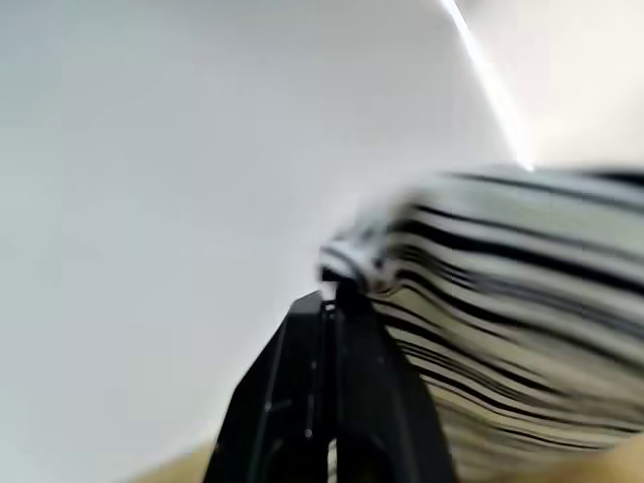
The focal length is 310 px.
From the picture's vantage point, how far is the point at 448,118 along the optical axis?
0.866m

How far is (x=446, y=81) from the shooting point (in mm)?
887

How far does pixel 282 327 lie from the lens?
0.234 feet

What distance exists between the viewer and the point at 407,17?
2.895 feet

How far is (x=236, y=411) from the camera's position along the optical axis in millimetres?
57

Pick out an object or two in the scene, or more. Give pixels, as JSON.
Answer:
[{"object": "black-and-white striped T-shirt", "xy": [504, 302]}]

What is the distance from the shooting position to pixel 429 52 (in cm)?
88.8
